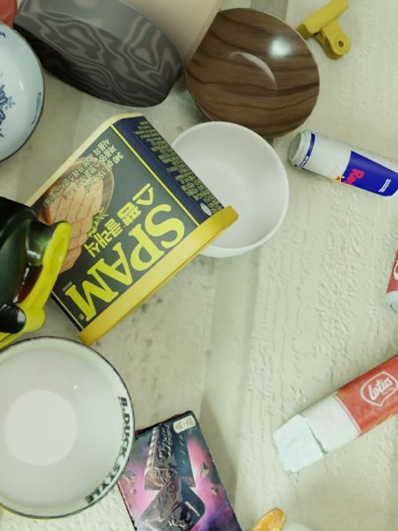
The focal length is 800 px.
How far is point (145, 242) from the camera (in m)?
0.534
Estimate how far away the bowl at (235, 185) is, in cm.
63.5
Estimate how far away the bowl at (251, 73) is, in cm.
68.1
